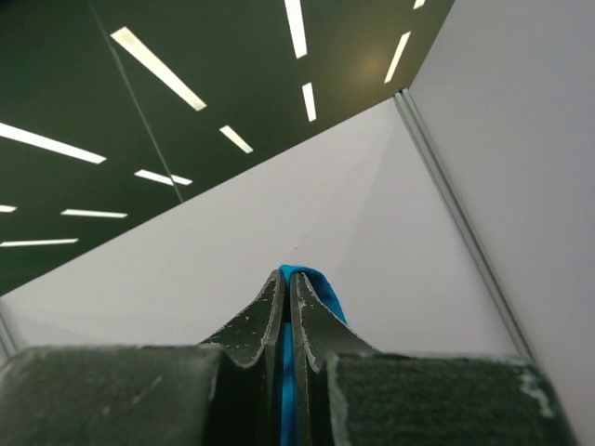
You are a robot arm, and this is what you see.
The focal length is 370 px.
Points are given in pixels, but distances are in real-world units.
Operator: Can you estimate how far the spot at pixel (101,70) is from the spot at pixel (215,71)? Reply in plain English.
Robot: Around 0.51 metres, point to point.
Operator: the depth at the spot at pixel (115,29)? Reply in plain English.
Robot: 1.48 metres.
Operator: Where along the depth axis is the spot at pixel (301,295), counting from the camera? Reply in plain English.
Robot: Roughly 0.11 metres.
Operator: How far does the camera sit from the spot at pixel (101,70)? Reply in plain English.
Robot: About 1.59 metres from the camera.
